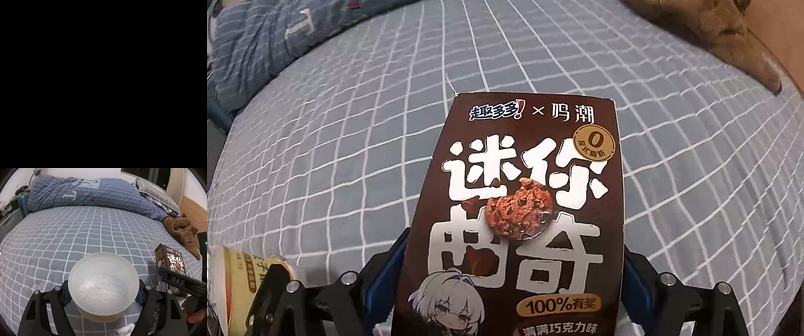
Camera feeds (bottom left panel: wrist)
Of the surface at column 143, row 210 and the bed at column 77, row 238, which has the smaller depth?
The bed at column 77, row 238
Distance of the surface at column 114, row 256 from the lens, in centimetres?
Approx. 7.8 centimetres
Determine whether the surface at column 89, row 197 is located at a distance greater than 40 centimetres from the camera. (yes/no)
Yes
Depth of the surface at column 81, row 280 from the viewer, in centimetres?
Approx. 6.4 centimetres
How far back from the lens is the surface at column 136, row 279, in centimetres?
Approx. 6.6 centimetres
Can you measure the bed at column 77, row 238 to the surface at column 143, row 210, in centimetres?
Approx. 66.1 centimetres
